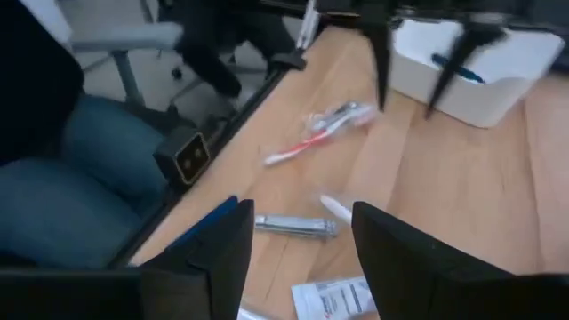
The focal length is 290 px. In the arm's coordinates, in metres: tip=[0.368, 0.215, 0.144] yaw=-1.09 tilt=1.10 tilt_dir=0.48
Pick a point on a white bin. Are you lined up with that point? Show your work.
White bin: pixel (512, 62)
Where the gripper would land if lowered straight down: (296, 319)
Gap right in the picture ≈ 0.304 m
Gap up in the picture ≈ 0.303 m
Picture right, in the arm's axes = (cos(yaw), sin(yaw)) = (cos(-1.09), sin(-1.09)) = (0.462, -0.887)
Picture up, in the arm's axes = (-sin(yaw), cos(yaw)) = (0.887, 0.462)
Move = gap right · picture right + gap up · picture up = 0.304 · (0.462, -0.887) + 0.303 · (0.887, 0.462) = (0.409, -0.130) m
New position = tip + move = (0.368, 0.215) + (0.409, -0.130) = (0.777, 0.085) m
Distance to move = √(0.409² + (-0.130)²) = 0.429 m
Lined up (within 0.02 m)? 0.429 ≥ 0.02, so no
